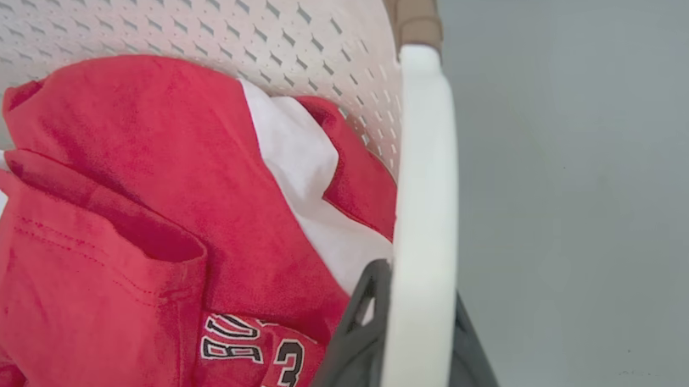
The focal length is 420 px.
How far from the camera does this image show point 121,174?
17.7cm

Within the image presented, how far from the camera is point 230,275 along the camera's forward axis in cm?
16.3

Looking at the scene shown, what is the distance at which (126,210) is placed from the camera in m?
0.166

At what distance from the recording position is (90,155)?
178mm

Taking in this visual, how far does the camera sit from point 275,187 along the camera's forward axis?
6.31 inches

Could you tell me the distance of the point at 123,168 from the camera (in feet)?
0.581

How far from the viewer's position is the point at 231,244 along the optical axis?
0.163 metres

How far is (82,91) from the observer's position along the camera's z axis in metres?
0.181
